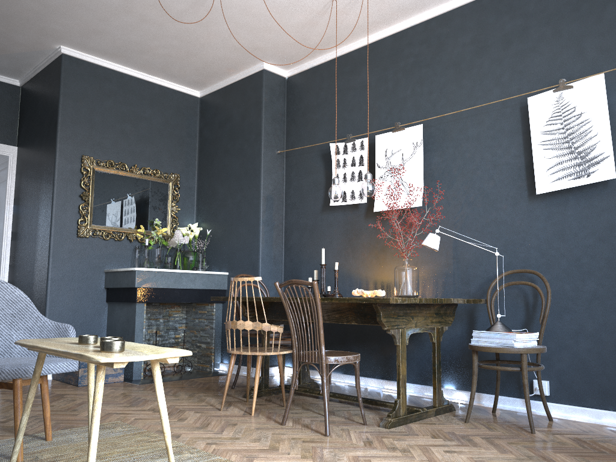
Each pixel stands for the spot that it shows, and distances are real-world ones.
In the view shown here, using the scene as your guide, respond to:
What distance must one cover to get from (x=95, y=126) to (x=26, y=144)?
0.89 meters

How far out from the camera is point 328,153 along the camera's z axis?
4920 millimetres

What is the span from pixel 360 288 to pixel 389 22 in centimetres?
223

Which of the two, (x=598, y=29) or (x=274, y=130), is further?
(x=274, y=130)

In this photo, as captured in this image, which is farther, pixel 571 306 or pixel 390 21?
pixel 390 21

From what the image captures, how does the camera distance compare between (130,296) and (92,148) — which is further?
(92,148)

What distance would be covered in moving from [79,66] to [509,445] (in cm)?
476

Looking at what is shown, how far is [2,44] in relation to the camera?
4884mm

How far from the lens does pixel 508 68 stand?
3.76 meters

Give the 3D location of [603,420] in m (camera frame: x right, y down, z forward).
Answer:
(1.73, 1.06, 3.12)

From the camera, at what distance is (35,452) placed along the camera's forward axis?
8.01ft

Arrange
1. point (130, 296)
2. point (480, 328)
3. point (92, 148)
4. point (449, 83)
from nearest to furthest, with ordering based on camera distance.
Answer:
point (480, 328)
point (449, 83)
point (130, 296)
point (92, 148)

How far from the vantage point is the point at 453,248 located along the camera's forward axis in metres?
3.93

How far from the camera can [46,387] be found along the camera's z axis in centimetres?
262

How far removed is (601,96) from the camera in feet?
10.6

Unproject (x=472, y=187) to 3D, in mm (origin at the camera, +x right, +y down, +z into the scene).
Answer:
(1193, -374, 3869)

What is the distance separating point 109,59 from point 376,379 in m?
3.89

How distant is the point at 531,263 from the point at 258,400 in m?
2.08

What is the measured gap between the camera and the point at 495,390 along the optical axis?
11.1 feet

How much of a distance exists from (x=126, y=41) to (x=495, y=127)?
3.29 metres

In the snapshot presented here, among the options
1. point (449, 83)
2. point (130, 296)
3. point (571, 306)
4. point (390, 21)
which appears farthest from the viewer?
point (130, 296)

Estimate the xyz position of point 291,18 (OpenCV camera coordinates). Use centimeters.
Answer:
(-14, -181, 438)

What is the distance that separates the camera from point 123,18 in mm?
4408
